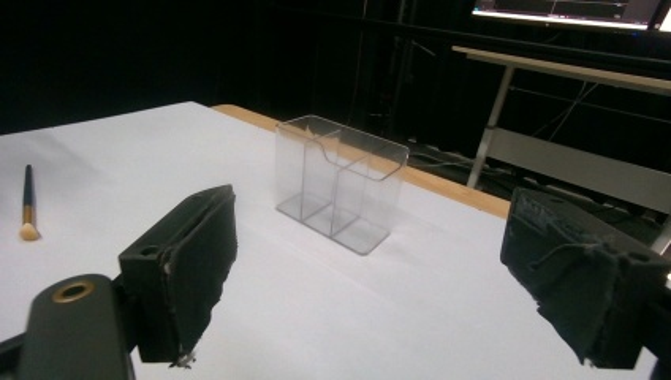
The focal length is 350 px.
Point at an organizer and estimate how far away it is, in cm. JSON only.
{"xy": [317, 159], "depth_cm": 33.1}
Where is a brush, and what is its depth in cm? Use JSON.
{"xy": [29, 233], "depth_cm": 31.0}
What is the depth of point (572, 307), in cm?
7.2
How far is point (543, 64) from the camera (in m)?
1.086
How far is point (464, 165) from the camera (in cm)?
208.8
